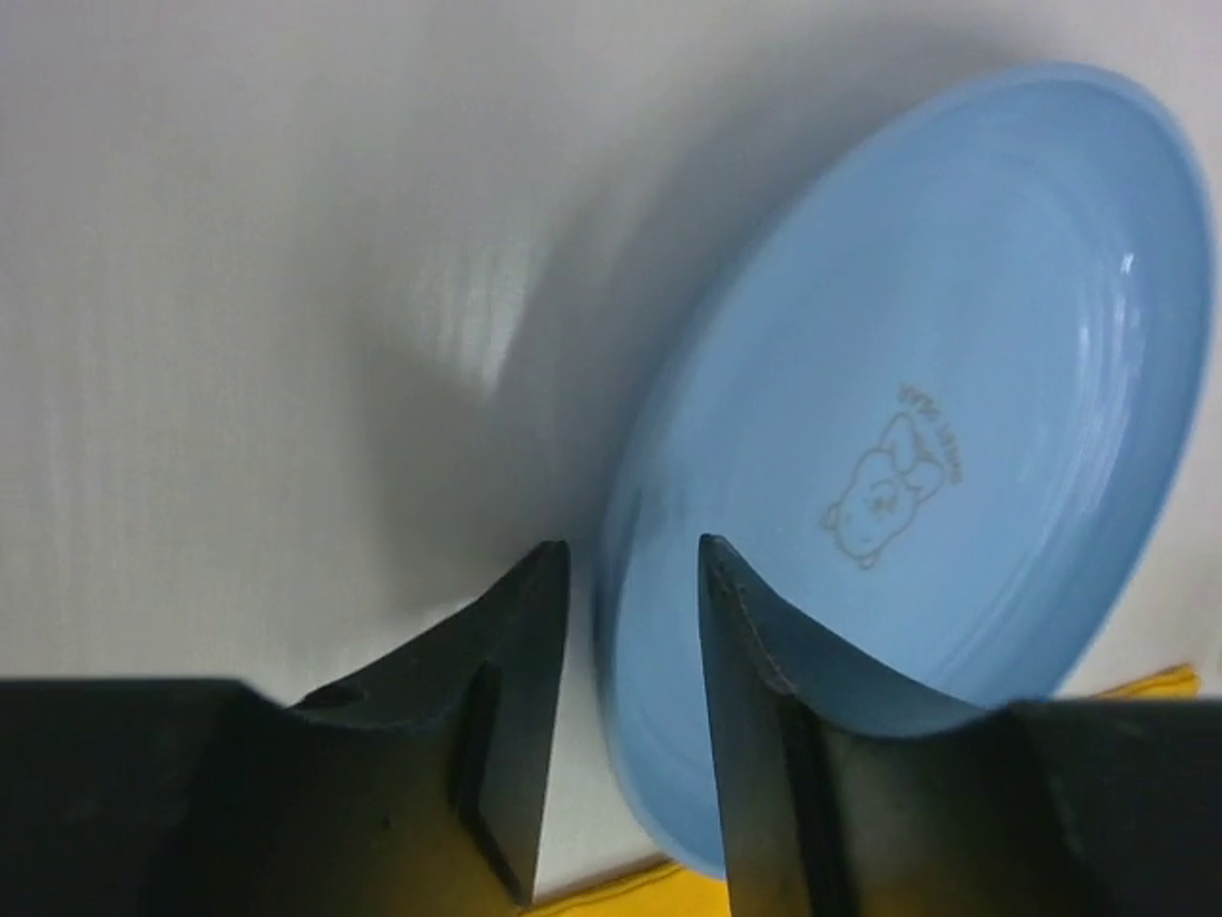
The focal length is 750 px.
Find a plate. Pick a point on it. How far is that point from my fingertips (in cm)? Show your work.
Where the fingertips would meet: at (625, 556), depth: about 14.9 cm
Plate: at (955, 365), depth: about 18.9 cm
Forward = object depth - fingertip depth = 18.9 - 14.9 = 4.0 cm
Right of the fingertips: about 8.4 cm
Down from the fingertips: about -4.3 cm
Total distance = sqrt(forward^2 + right^2 + down^2) = sqrt(4.0^2 + 8.4^2 + (-4.3)^2) = 10.2 cm
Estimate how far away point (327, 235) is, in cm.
10.9
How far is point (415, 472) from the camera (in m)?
0.129
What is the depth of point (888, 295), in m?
0.170
